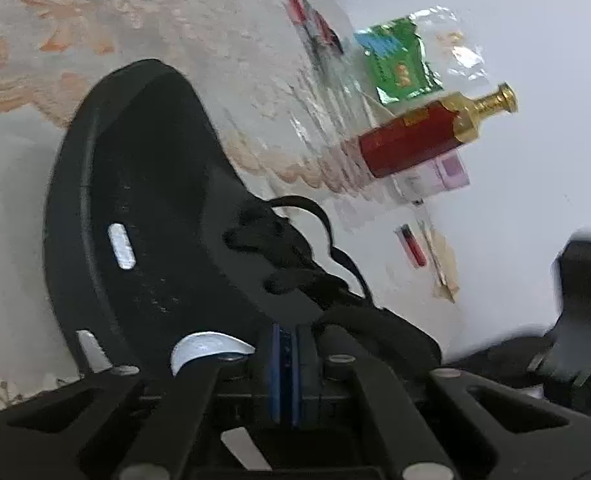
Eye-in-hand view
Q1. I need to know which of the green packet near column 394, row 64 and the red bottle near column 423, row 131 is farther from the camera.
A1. The green packet.

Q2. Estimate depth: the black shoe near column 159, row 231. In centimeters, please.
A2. Approximately 17.5 centimeters.

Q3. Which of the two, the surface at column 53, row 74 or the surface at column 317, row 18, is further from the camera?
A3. The surface at column 317, row 18.

